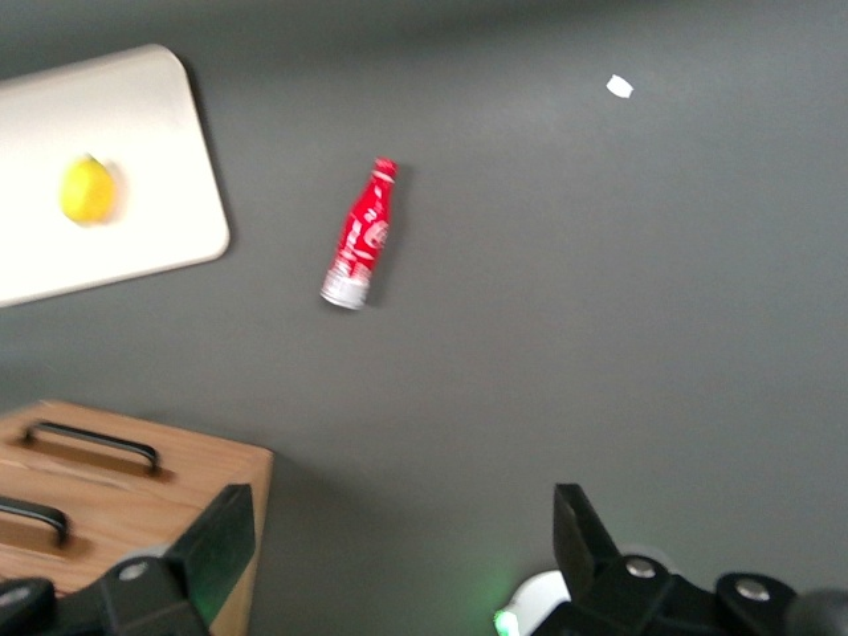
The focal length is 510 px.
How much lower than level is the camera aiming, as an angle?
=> About 81 deg
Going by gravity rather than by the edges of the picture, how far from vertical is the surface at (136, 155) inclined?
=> About 90 deg
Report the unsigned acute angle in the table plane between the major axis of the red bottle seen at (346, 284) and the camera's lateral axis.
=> About 70 deg
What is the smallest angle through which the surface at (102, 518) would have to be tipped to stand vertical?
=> About 3 deg
